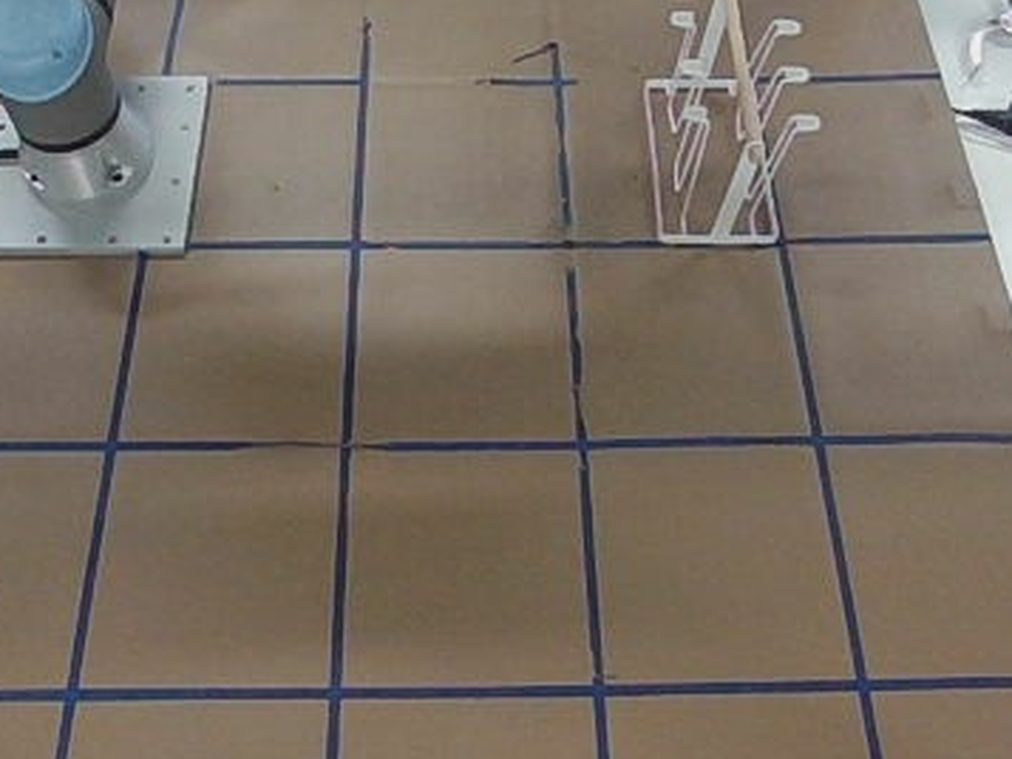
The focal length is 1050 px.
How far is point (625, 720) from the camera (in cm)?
93.1
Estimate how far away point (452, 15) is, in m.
1.35
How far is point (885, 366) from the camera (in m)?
1.10
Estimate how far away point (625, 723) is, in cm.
93.0
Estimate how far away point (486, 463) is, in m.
1.05
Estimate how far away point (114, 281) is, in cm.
116.1
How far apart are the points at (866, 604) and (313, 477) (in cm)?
54.1
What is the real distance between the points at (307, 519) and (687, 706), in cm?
39.3
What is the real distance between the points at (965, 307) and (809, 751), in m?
0.51
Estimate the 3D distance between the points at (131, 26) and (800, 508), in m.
0.99
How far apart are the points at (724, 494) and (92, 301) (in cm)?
70.1
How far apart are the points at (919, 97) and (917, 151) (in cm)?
8.2
